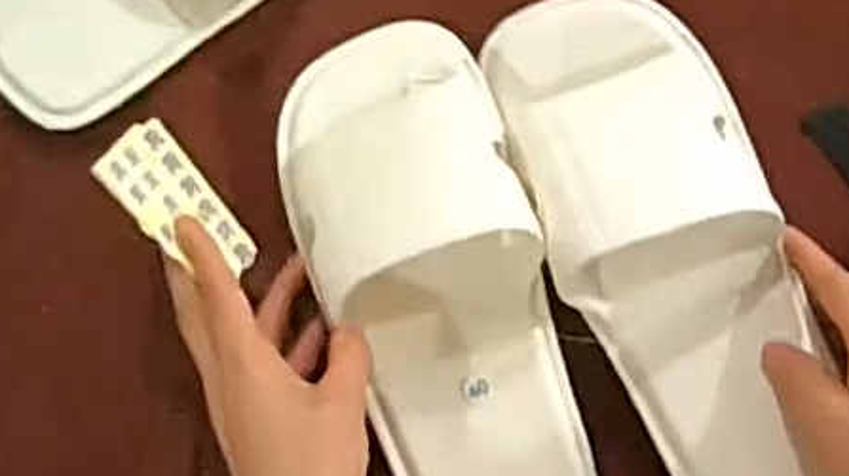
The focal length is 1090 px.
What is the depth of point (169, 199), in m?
0.509
